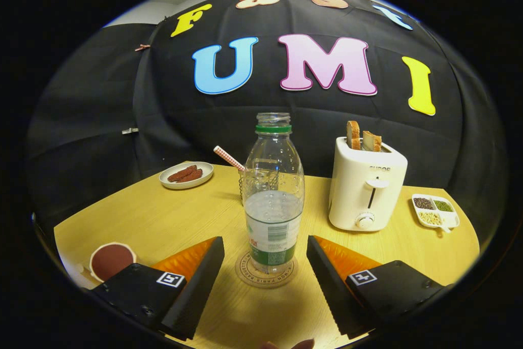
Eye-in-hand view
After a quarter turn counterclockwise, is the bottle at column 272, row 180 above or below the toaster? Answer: Below.
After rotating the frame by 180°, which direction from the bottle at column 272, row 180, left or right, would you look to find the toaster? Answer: Left.
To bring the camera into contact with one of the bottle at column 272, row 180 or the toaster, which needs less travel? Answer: The bottle.
